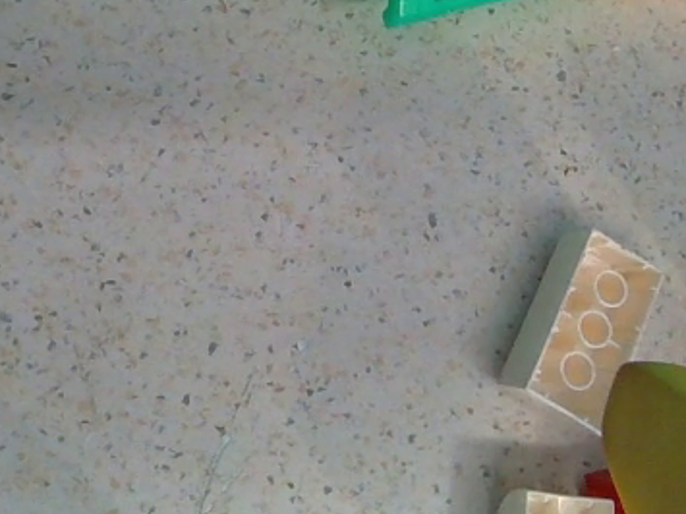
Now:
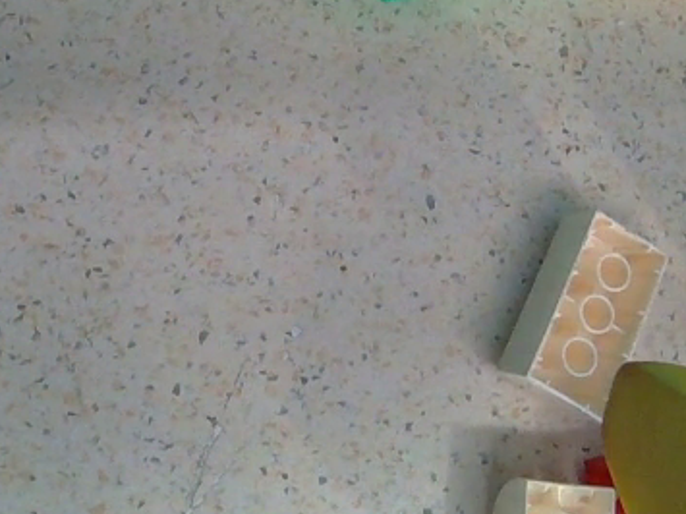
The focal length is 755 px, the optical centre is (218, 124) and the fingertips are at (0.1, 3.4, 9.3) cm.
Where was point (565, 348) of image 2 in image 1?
[563, 362]
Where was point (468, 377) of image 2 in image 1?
[470, 391]
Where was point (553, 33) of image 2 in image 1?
[551, 58]
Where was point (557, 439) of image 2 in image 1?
[558, 453]
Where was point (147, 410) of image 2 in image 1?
[158, 419]
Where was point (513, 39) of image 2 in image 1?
[511, 64]
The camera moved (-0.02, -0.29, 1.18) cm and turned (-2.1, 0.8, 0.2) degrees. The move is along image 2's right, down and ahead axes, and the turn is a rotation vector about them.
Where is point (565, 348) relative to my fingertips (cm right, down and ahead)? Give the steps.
Match in image 1: (563, 362)
Lens distortion: small
Corrected for the turn = (563, 362) rotated by (2.1, -0.8, -0.2) degrees = (547, 329)
Parallax in y = 329 - 348 = -19 px
Pixels from centre = 329 - 124 = 205 px
Depth = (focal length * move down - pixels from centre * move ahead) / parallax = (755 * (-0.29) - 205 * 1.18) / (-19) = (-218.95 - 241.9) / (-19) = -460.85 / (-19) = 24.3 cm
Right of the camera: about 11.3 cm
Down from the camera: about 7.3 cm
From the fingertips = (right, down, depth) - fingertips = (11.3, 7.3, 24.3) - (0.1, 3.4, 9.3) = (11.2, 3.9, 15.0) cm
Would closing now pinch that exact spot? no
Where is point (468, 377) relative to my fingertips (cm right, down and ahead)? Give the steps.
Match in image 1: (470, 391)
Lens distortion: small
Corrected for the turn = (470, 391) rotated by (2.1, -0.8, -0.2) degrees = (456, 358)
Parallax in y = 358 - 377 = -19 px
Pixels from centre = 358 - 124 = 234 px
Depth = (focal length * move down - pixels from centre * move ahead) / parallax = (755 * (-0.29) - 234 * 1.18) / (-19) = (-218.95 - 276.12) / (-19) = -495.07 / (-19) = 26.1 cm
Right of the camera = (x - centre x) * depth / focal length = (468 - 218) * 26.1 / 755 = 8.6 cm
Down from the camera = (y - centre y) * depth / focal length = (377 - 124) * 26.1 / 755 = 8.7 cm
From the fingertips = (right, down, depth) - fingertips = (8.6, 8.7, 26.1) - (0.1, 3.4, 9.3) = (8.5, 5.3, 16.8) cm
Would closing now pinch that exact spot? no
